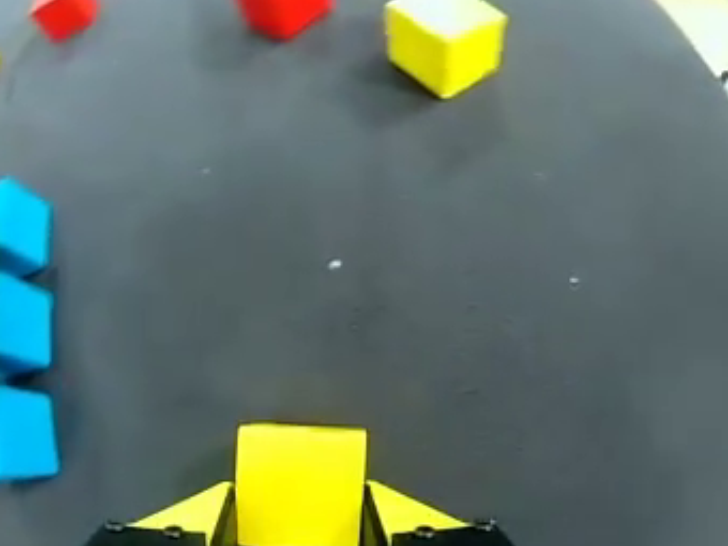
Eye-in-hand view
Depth estimate for pixel column 16, row 350, please. Measure in mm.
Answer:
Approximately 119 mm.
How far into the scene is pixel column 442, row 476, counting from the camera? Measure in mm.
Answer:
Approximately 119 mm.
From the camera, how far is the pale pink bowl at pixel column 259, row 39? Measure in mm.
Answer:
I can't answer that: there isn't a pale pink bowl in the photo.
Measure how far the yellow cube at pixel column 300, row 484 and pixel column 487, row 337 are from each other. Measure in mm.
Answer:
Approximately 70 mm.
